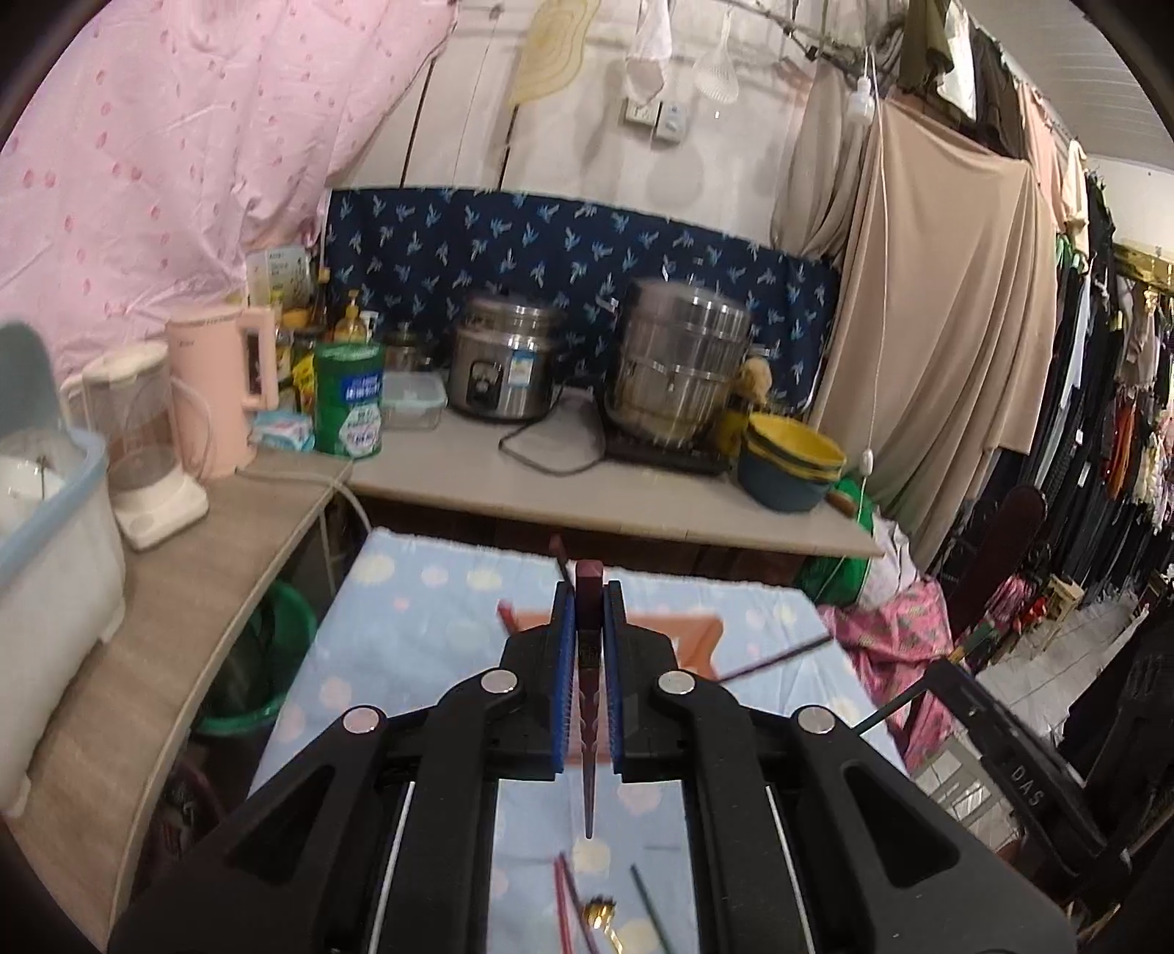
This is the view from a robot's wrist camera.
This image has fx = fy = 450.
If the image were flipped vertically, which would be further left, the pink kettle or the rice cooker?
The pink kettle

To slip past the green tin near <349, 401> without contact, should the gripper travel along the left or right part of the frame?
Right

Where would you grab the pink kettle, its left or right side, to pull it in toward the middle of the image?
Right

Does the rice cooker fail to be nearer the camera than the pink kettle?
Yes

